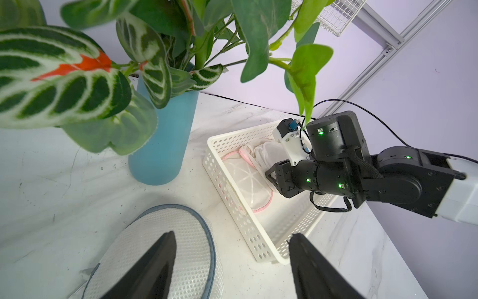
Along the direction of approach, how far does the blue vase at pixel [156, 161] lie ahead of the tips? 175 millimeters
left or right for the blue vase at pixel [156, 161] Left
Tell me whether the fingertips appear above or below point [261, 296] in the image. Above
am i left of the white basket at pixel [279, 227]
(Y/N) Y
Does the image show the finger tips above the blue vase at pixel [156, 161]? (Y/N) N
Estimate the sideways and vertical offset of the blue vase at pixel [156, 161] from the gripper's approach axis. 128 millimeters left, 56 millimeters down
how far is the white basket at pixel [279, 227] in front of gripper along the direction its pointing 211 millimeters
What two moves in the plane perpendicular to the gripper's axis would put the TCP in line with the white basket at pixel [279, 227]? 105 millimeters right, 249 millimeters down
